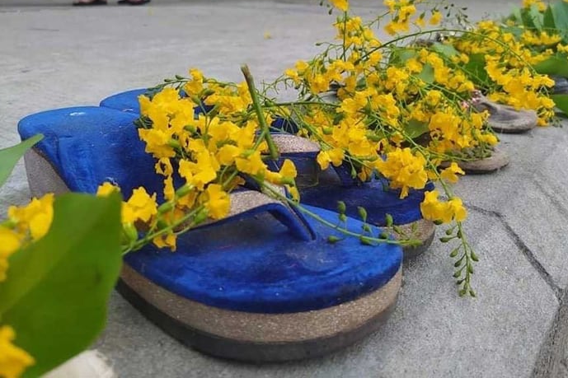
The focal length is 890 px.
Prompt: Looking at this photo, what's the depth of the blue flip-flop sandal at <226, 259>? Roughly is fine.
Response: 39 cm.

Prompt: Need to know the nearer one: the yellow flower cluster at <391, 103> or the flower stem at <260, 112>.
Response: The flower stem.

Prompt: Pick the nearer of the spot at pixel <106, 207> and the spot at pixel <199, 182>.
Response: The spot at pixel <106, 207>.

